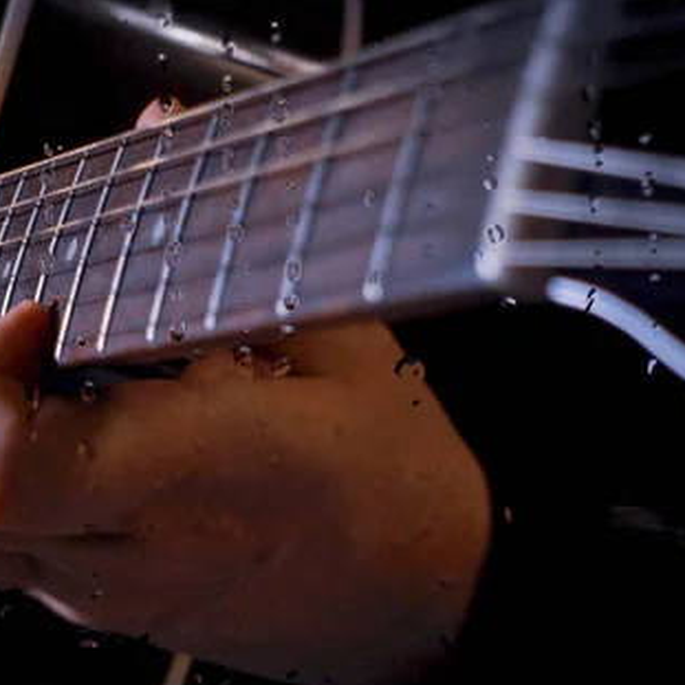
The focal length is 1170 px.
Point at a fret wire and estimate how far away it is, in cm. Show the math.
Pixel: (311, 201)
Opposite edges: (280, 316), (351, 69)
Span in pixels = √((351 − 280)² + (316 − 69)²) = 257 px
True span ≈ 4.4 cm
Depth = focal length × true span ÷ span in pixels = 1170 × 4.4 ÷ 257 = 20.0 cm
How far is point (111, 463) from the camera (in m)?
0.24
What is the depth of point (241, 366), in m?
0.23
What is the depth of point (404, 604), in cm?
26.4
